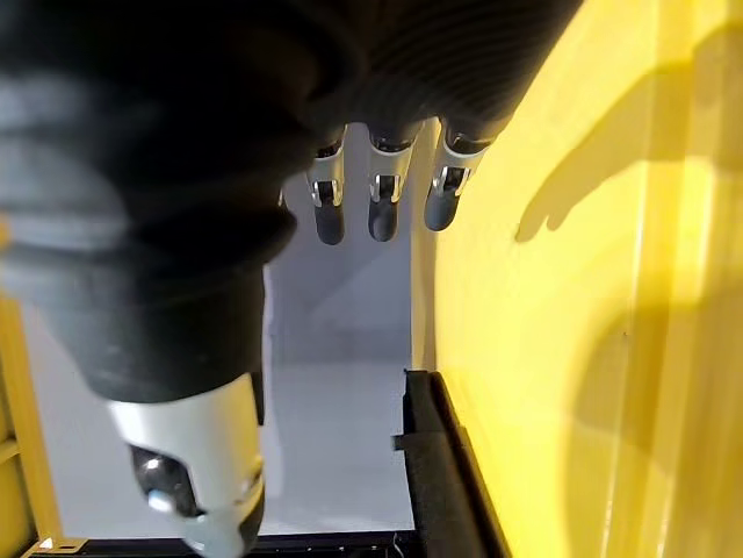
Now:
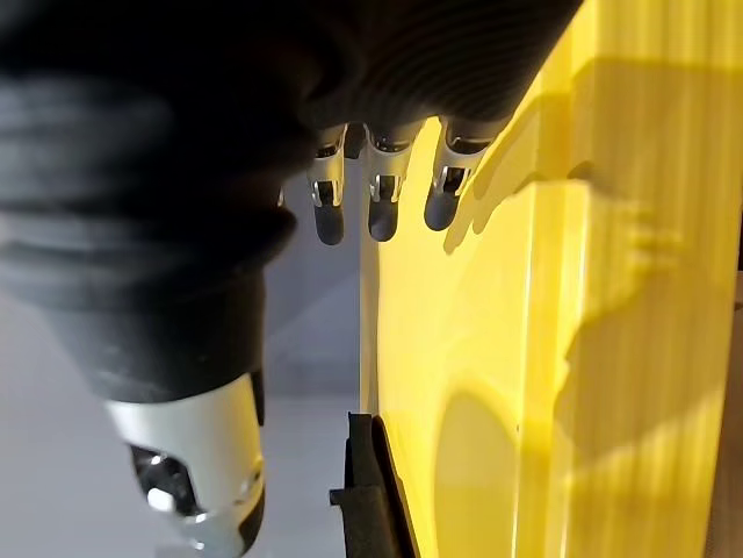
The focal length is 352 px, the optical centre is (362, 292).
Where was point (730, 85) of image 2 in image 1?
out of view
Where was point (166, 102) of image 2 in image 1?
on the gripper
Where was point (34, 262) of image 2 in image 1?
on the gripper
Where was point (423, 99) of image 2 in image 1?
on the gripper
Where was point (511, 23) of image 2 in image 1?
on the gripper
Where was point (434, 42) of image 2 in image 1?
on the gripper
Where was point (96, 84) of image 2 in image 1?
on the gripper
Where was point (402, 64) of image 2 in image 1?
on the gripper
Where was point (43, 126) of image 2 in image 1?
on the gripper
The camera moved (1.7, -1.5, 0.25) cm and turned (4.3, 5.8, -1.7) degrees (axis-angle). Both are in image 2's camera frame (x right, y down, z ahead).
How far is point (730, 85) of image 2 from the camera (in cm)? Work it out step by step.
In image 1: out of view, so can't triangulate
Depth ≈ 6.5 cm
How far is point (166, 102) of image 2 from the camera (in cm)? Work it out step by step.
In image 1: it moves with the camera, so can't triangulate
Depth ≈ 4.2 cm
